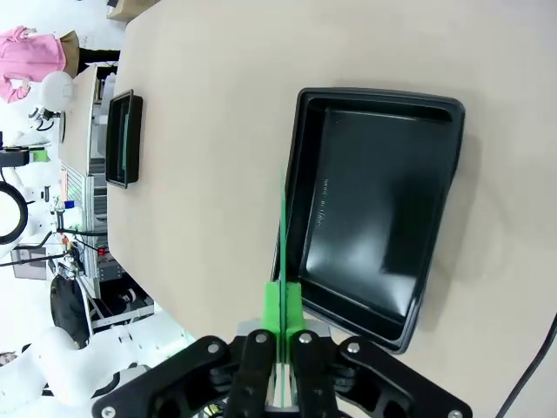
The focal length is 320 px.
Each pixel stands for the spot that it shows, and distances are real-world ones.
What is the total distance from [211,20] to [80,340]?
188.7 cm

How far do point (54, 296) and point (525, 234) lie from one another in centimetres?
207.1

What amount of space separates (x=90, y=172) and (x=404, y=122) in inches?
64.42

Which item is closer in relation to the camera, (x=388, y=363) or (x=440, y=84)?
(x=388, y=363)

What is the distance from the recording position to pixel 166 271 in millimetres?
511

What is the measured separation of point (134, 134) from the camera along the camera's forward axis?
529 millimetres

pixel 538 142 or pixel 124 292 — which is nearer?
pixel 538 142

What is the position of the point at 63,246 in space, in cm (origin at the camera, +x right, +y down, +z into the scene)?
(-138.7, 18.9, 168.0)

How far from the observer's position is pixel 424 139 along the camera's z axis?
0.705 ft

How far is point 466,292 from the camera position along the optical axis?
0.201m

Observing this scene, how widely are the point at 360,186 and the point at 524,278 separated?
15.4cm

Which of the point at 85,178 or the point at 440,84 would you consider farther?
the point at 85,178

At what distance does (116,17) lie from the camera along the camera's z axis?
2281 mm

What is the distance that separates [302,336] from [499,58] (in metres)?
0.228

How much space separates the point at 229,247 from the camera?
1.263 feet

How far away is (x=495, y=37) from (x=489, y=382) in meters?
0.268

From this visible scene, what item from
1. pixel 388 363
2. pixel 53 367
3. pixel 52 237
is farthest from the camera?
pixel 52 237

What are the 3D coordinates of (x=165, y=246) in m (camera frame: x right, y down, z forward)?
(-0.190, 0.049, 0.503)

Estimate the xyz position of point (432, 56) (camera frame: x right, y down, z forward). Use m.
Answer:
(0.121, -0.126, 0.200)

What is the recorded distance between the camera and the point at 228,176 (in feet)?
1.222

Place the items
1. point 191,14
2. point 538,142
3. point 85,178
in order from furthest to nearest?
point 85,178, point 191,14, point 538,142

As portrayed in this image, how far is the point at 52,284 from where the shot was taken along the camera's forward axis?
1.538 meters

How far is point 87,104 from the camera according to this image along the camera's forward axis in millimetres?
1329
